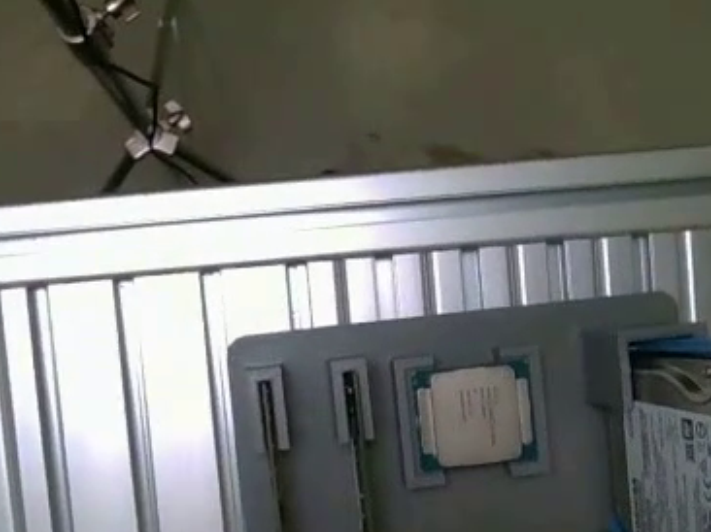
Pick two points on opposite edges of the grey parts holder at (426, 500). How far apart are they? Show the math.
True span ≈ 16.9 cm
Endpoints: (242, 520), (610, 481)
Apparent span = √((610 - 242)² + (520 - 481)²) = 370 px
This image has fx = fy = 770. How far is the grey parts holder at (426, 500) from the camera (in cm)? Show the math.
Depth = focal length · true span / apparent span = 770 · 16.9 / 370 = 35.2 cm
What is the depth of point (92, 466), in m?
0.353
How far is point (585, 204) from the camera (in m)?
0.355
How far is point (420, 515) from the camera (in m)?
0.348
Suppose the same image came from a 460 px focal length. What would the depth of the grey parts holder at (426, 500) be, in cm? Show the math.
Depth = focal length · true span / apparent span = 460 · 16.9 / 370 = 21.0 cm
